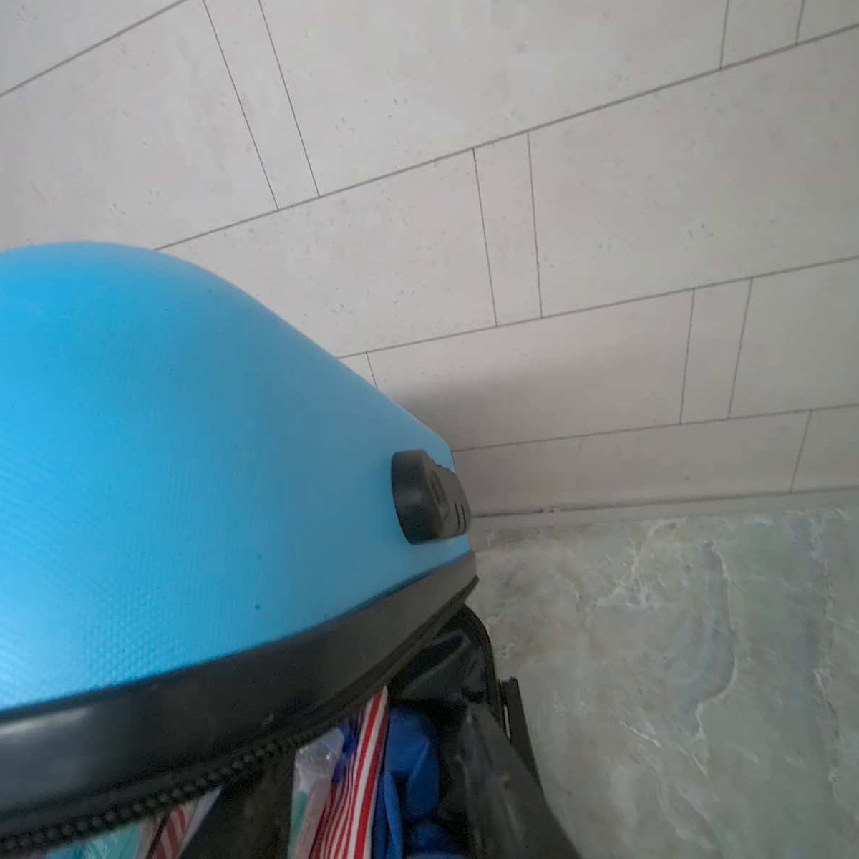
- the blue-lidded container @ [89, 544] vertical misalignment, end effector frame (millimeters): 45 up
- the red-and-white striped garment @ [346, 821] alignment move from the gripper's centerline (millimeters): 10 to the left, 220 down
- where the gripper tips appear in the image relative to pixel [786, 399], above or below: below
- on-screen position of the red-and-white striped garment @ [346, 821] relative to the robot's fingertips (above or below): below
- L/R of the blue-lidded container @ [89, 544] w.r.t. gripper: left
